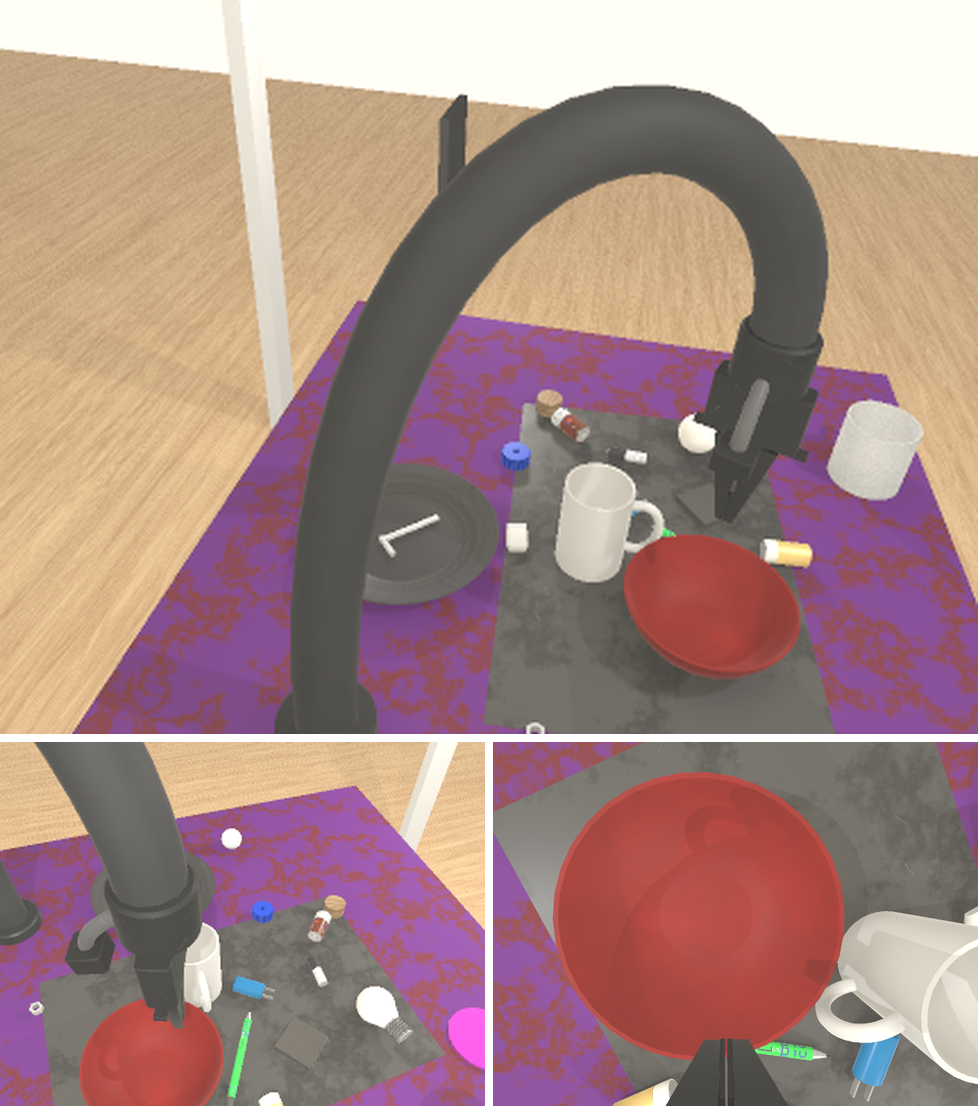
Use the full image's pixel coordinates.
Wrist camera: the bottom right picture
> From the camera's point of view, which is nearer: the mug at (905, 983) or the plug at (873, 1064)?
The mug.
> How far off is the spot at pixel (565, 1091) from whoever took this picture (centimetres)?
25.6 cm.
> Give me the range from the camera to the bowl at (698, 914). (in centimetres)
23.6 cm.
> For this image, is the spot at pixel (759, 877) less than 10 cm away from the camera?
Nope.
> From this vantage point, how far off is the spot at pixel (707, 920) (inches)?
9.3 in.
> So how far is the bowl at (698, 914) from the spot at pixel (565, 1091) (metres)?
0.186 m.
